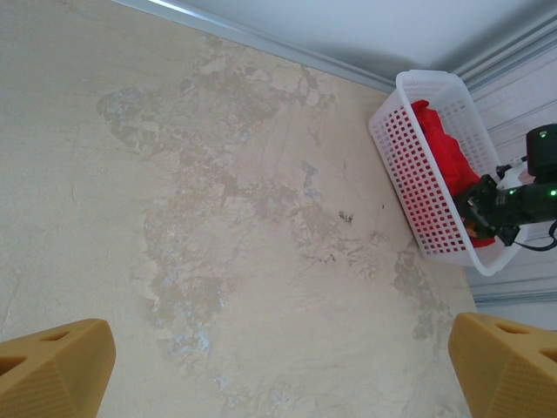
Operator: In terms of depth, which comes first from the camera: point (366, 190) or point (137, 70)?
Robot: point (137, 70)
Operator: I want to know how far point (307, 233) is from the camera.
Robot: 46.8 centimetres
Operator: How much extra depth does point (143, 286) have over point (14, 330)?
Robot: 6.3 centimetres
